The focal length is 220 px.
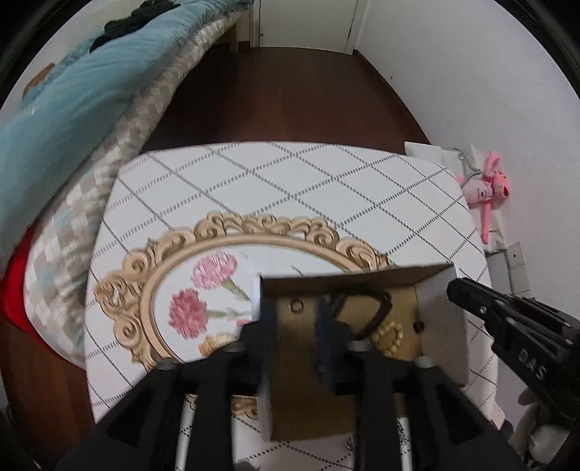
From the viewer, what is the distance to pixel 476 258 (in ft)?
0.83

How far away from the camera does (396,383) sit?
0.06 meters

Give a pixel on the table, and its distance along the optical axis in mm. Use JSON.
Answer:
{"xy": [290, 181], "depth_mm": 266}

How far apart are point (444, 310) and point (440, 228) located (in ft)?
0.46

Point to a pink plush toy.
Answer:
[488,188]

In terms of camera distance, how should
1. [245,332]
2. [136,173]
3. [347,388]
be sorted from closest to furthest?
[347,388], [245,332], [136,173]

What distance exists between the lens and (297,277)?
15.4 cm

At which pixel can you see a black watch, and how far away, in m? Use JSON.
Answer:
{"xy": [366, 308], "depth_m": 0.215}

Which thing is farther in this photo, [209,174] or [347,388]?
[209,174]

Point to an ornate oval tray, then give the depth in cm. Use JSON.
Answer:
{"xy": [181, 246], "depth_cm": 22.4}

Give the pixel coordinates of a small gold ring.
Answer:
(298, 306)

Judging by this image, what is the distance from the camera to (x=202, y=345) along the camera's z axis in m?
0.19

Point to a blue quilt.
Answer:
[73,109]

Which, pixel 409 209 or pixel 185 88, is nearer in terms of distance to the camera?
pixel 409 209

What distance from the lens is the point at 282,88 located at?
1.08 meters

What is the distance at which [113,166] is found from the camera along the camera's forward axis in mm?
269

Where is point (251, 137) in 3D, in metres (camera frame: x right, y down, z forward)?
(-0.179, -0.485, 0.898)

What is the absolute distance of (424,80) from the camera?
79.4 centimetres

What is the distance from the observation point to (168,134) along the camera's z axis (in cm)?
87.4

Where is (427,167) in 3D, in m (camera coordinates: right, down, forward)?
(0.231, -0.134, 0.310)

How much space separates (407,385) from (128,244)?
291 mm

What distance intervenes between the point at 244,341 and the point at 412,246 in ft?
0.79

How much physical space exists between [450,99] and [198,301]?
1.21 metres
